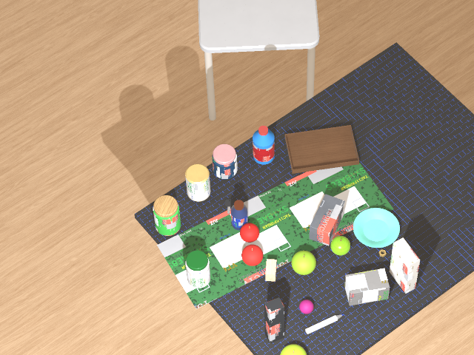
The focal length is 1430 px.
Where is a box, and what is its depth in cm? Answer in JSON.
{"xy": [326, 220], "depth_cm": 433.1}
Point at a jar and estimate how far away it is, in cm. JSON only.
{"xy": [167, 215], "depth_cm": 430.3}
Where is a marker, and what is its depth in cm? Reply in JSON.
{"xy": [323, 324], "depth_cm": 420.9}
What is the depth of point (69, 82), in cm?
570.8
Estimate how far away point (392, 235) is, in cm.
437.1
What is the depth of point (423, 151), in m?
4.550
